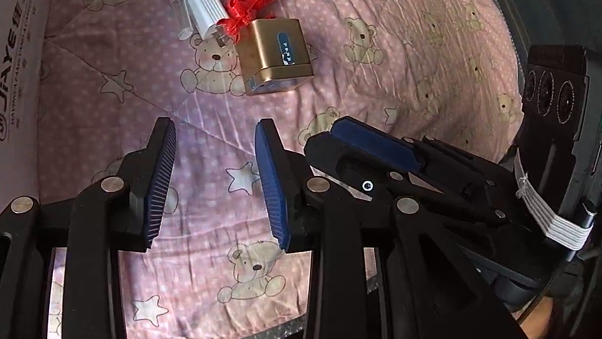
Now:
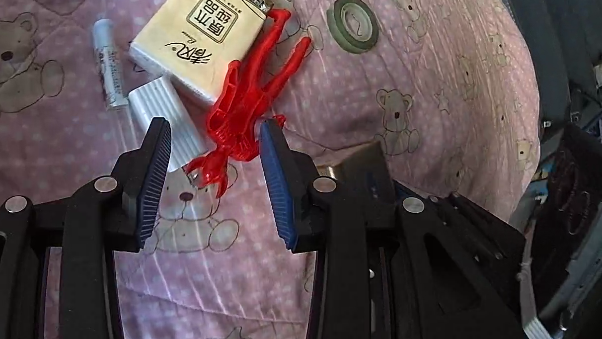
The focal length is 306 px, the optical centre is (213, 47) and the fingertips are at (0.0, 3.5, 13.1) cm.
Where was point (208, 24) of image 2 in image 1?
out of view
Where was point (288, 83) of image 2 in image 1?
[278, 0]
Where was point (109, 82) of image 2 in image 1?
out of view
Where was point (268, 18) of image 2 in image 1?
out of view
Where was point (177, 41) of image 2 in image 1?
out of view
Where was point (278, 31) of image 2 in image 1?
out of view
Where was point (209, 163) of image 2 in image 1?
[229, 23]
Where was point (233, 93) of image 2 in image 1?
out of view
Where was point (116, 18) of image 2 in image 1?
out of view
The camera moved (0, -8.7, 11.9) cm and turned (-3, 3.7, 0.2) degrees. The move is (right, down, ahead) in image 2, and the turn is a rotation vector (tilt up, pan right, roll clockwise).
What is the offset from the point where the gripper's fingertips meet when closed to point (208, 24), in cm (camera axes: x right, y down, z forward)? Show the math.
Same point in image 1: out of view, so can't triangulate
Depth by eye ≈ 16.4 cm
Right of the camera = (x - centre x) × depth / focal length = (208 - 213) × 16.4 / 306 = -0.3 cm
Down from the camera = (y - centre y) × depth / focal length = (24 - 47) × 16.4 / 306 = -1.2 cm
From the fingertips = (right, down, depth) - fingertips = (-0.3, -1.2, 16.4) - (0.0, 3.5, 13.1) = (-0.3, -4.7, 3.3) cm
If I closed now, would that point be between the fingertips? no
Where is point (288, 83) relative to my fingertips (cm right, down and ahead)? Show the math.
Same point in image 1: (278, 0)
Lens distortion: small
Without the rotation = (278, 0) rotated by (3, -3.7, -0.2) degrees = (258, -16)
Disparity in y = -16 - 83 = -99 px
Pixels from centre = -16 - 47 = -63 px
Depth = (focal length × move down - pixels from centre × move ahead) / disparity = (306 × (-8.7) - (-63) × 11.9) / (-99) = (-2662.2 - (-749.7)) / (-99) = -1912.5 / (-99) = 19.3 cm
Right of the camera = (x - centre x) × depth / focal length = (288 - 213) × 19.3 / 306 = 4.7 cm
Down from the camera = (y - centre y) × depth / focal length = (83 - 47) × 19.3 / 306 = 2.3 cm
From the fingertips = (right, down, depth) - fingertips = (4.7, 2.3, 19.3) - (0.0, 3.5, 13.1) = (4.7, -1.2, 6.2) cm
If I closed now, would that point be between the fingertips? no
